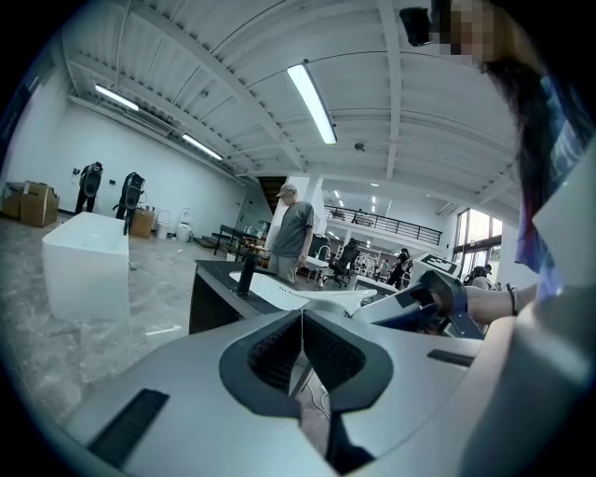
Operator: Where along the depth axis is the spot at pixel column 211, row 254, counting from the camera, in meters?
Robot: 3.47
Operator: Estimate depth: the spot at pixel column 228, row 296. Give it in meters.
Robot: 0.53
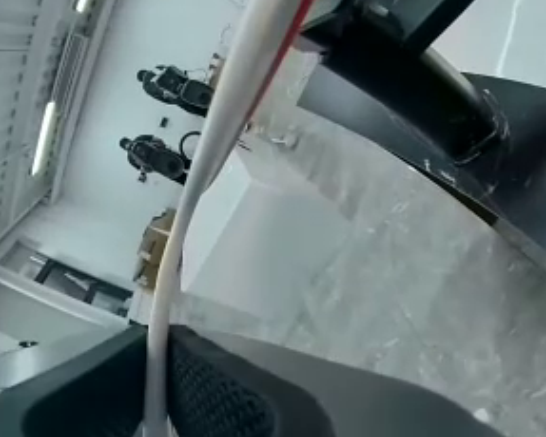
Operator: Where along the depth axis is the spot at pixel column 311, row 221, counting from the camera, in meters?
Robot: 1.43
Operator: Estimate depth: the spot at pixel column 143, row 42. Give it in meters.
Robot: 3.66
